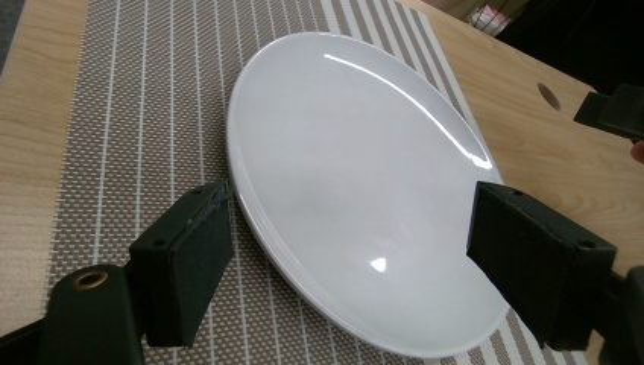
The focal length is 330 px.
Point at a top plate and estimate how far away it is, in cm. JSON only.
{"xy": [360, 160], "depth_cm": 20.6}
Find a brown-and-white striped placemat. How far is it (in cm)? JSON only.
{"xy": [166, 50], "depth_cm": 17.0}
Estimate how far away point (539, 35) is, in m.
1.32
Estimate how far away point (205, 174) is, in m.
0.15
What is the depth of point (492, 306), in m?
0.18
